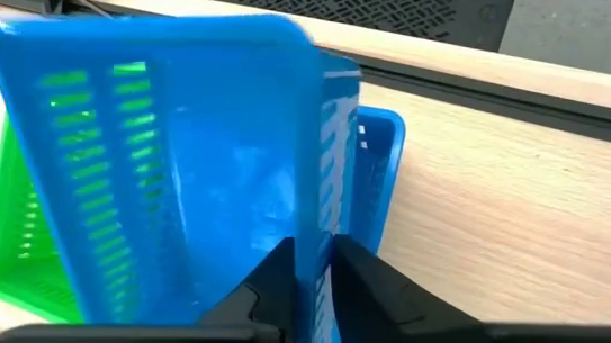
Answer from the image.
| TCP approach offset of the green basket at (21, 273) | 4.3 inches |
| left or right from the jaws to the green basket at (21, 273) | Left |
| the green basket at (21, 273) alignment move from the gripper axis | Left: 7.2 inches / down: 3.2 inches |
